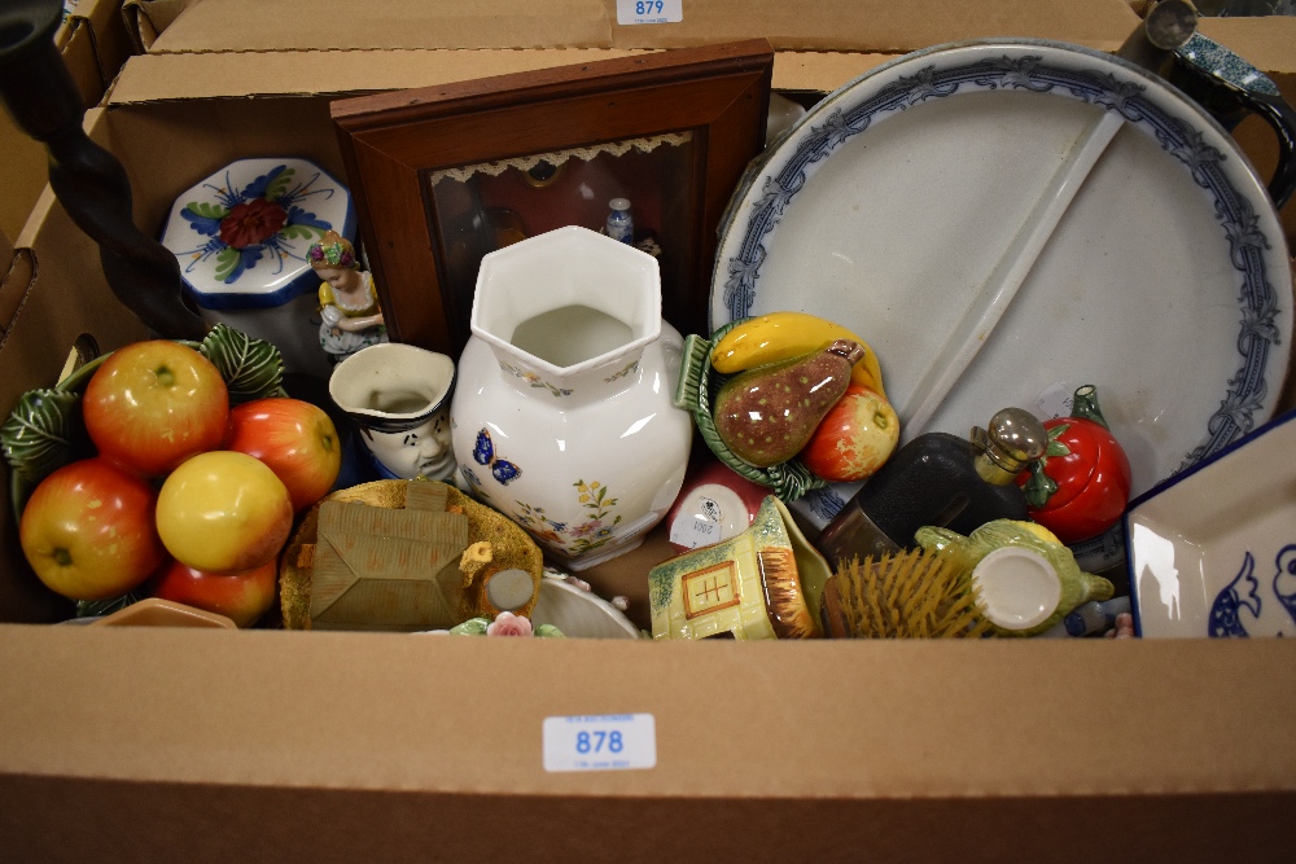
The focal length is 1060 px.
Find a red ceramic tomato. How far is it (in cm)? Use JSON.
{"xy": [1078, 474], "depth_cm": 52.3}
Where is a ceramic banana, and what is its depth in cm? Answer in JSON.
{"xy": [789, 345], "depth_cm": 54.7}
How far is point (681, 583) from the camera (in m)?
0.54
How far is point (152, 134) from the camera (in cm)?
62.0
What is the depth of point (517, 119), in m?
0.52
